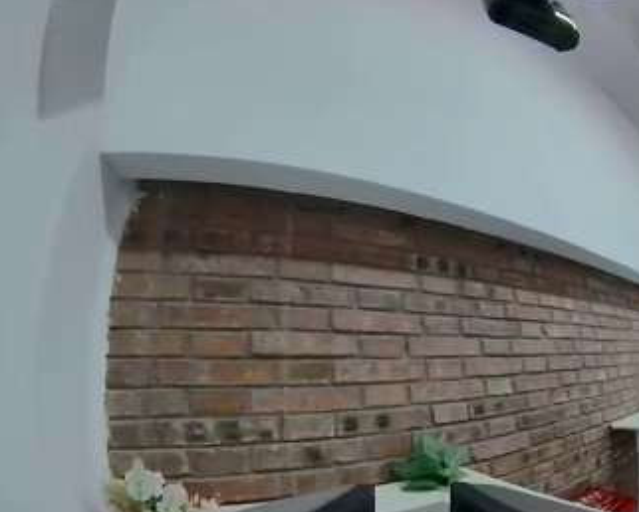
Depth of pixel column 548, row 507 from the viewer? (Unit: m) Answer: 0.049
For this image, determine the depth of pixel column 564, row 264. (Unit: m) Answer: 0.960
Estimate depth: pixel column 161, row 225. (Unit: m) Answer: 0.698
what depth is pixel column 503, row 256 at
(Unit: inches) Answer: 34.7
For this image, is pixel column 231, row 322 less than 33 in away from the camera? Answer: yes
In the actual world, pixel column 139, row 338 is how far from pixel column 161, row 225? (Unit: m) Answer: 0.249
